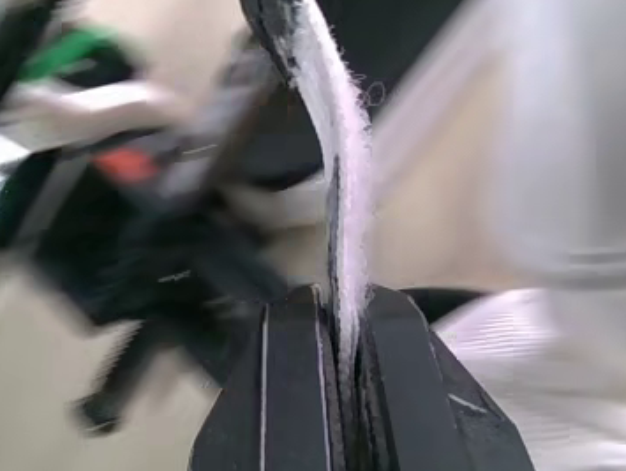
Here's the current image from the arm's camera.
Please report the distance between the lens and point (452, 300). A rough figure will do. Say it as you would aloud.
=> twenty centimetres
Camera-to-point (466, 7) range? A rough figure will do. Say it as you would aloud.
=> twenty-one centimetres
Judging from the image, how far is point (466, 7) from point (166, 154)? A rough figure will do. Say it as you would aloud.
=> eleven centimetres
